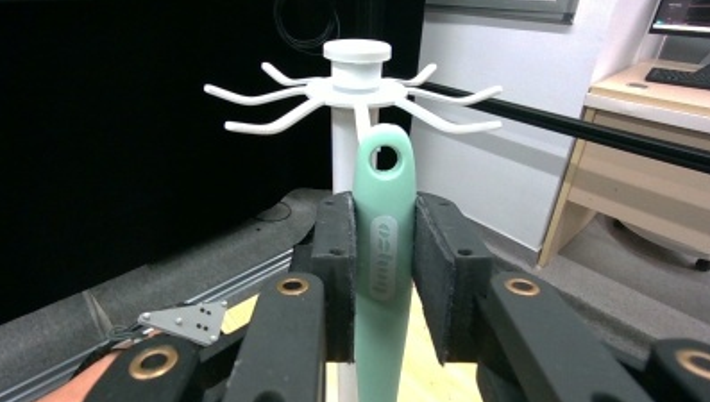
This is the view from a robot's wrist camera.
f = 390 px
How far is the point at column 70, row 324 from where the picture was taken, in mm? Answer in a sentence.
The range from the camera to the point at column 70, row 324 is 1370 mm.
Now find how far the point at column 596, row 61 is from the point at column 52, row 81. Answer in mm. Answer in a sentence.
The vector from the point at column 52, row 81 to the point at column 596, row 61 has a length of 1551 mm.
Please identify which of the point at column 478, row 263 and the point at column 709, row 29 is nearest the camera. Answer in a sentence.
The point at column 478, row 263 and the point at column 709, row 29 differ in depth, and the closer of them is the point at column 478, row 263.
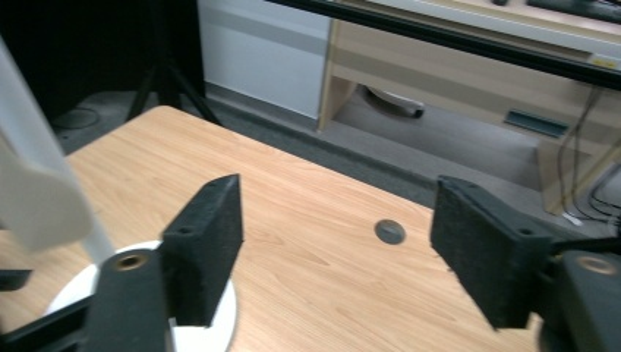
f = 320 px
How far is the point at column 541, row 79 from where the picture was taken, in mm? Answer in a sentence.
The range from the camera to the point at column 541, row 79 is 1180 mm.
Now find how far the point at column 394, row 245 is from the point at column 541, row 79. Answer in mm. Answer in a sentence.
The vector from the point at column 541, row 79 to the point at column 394, row 245 has a length of 1115 mm.
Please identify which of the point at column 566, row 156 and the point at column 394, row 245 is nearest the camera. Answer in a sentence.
The point at column 566, row 156 and the point at column 394, row 245 differ in depth, and the closer of them is the point at column 394, row 245.
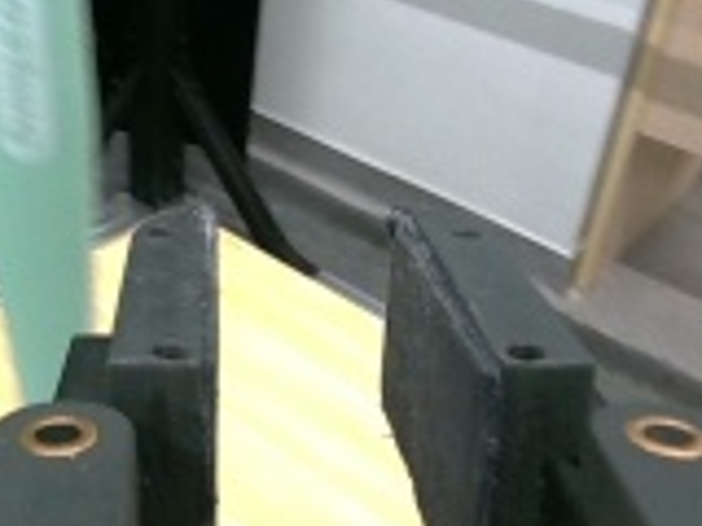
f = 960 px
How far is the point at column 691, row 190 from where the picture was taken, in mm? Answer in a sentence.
The range from the camera to the point at column 691, row 190 is 2072 mm.
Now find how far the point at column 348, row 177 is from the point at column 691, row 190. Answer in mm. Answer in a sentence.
The vector from the point at column 691, row 190 to the point at column 348, row 177 has a length of 717 mm.
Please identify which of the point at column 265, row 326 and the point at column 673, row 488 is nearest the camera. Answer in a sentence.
The point at column 265, row 326 and the point at column 673, row 488 differ in depth, and the closer of them is the point at column 673, row 488.
